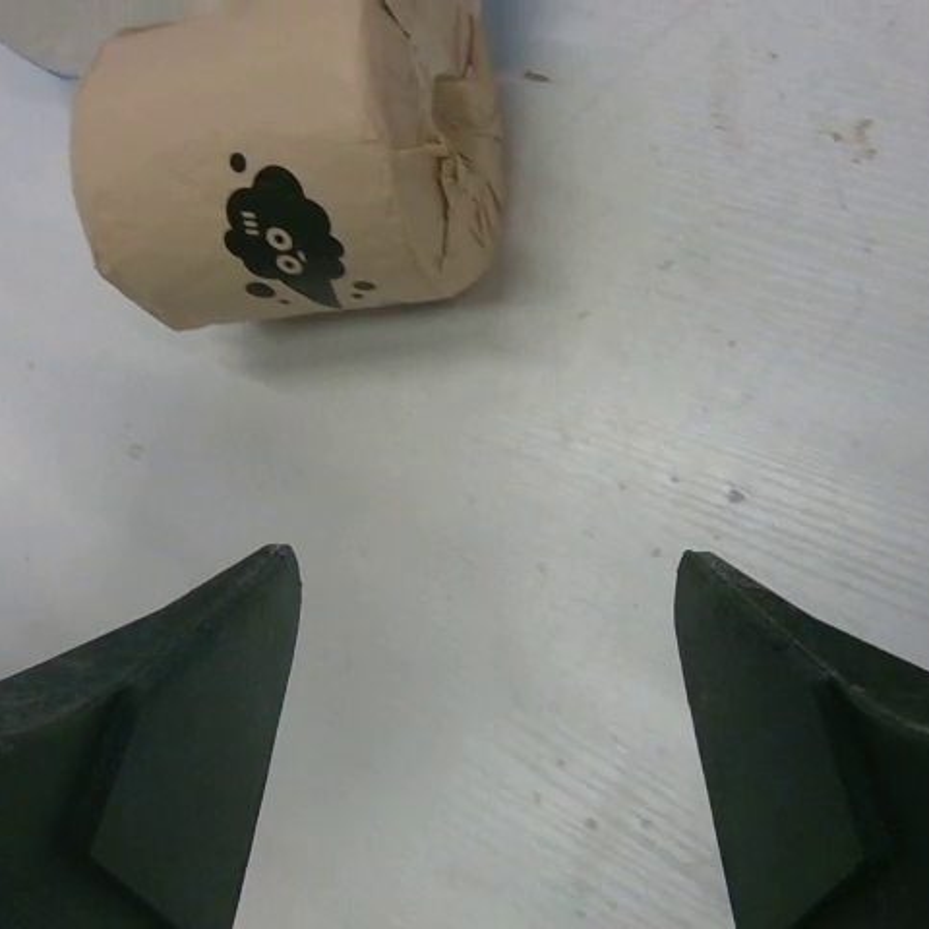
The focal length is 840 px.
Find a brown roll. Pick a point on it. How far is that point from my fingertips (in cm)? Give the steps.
Where the fingertips would meet: at (485, 566), depth ≈ 14.9 cm
Brown roll: at (289, 126), depth ≈ 23.9 cm
Ahead = object depth − fingertip depth = 23.9 − 14.9 = 9.0 cm
Right of the fingertips ≈ -5.8 cm
Down from the fingertips ≈ -11.4 cm
Distance = √(ahead² + right² + down²) = √(9.0² + (-5.8)² + (-11.4)²) = 15.6 cm
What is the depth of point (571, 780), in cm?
27.4
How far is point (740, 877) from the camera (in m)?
0.111
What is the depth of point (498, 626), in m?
0.293
